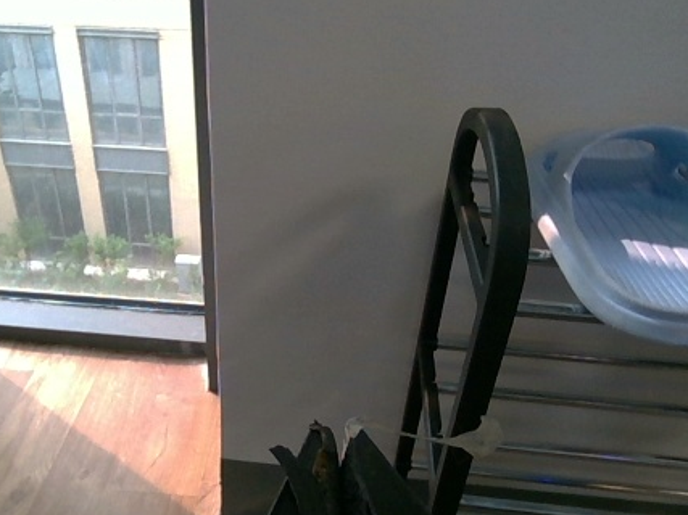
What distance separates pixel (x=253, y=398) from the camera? 614 mm
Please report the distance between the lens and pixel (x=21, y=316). 1010 mm
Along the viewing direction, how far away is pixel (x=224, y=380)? 605 mm
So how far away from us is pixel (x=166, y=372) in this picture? 938 mm
